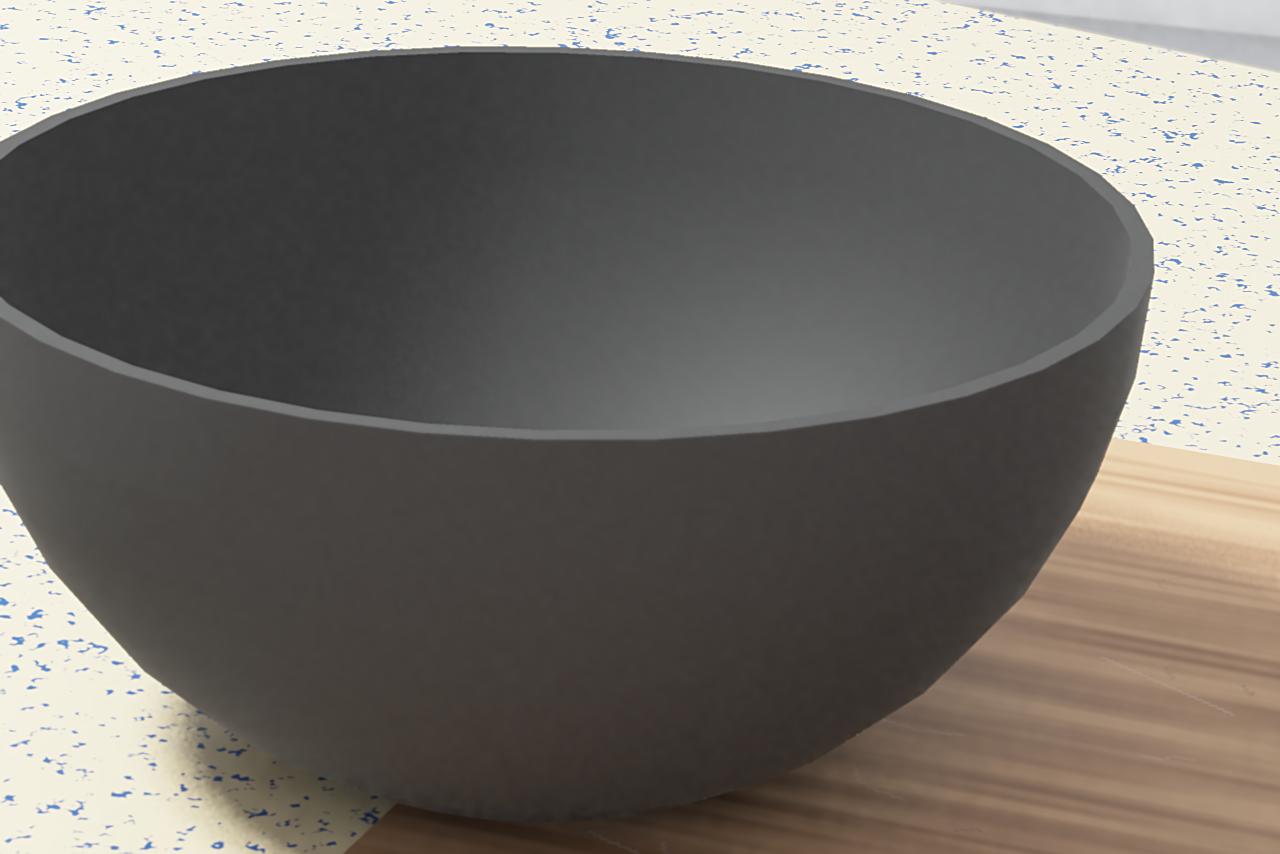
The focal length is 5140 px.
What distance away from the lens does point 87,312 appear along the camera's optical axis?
69.9 centimetres

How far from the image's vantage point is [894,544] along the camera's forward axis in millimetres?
610

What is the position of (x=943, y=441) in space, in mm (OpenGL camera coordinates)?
(36, -2, -606)

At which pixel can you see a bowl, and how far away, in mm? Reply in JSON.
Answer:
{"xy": [552, 311], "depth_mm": 735}

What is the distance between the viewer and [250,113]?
719mm

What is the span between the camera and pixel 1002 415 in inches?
24.10

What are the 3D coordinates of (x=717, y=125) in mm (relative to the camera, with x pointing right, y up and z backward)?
(11, 43, -730)

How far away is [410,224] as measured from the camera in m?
0.73

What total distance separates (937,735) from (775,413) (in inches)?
2.48

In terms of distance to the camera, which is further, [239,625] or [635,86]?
[635,86]

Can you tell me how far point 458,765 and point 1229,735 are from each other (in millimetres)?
118

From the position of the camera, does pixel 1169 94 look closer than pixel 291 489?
No

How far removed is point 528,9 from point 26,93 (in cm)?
11.1

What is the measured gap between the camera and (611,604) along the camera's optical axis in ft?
1.97

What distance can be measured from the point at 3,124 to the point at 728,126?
8.96 inches

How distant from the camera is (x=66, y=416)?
0.61 m

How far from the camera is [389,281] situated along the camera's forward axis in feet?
2.40

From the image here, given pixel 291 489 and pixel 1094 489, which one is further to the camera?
pixel 1094 489
